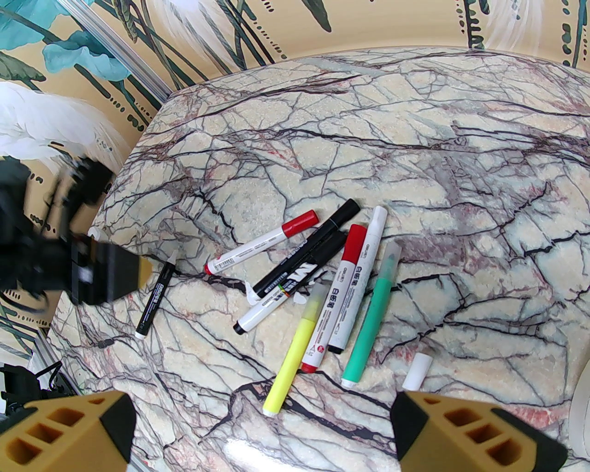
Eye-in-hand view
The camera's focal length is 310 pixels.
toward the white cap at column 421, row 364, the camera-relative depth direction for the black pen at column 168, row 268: closer
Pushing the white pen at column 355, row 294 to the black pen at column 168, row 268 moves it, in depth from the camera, farther
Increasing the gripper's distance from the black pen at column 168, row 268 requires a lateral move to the right.
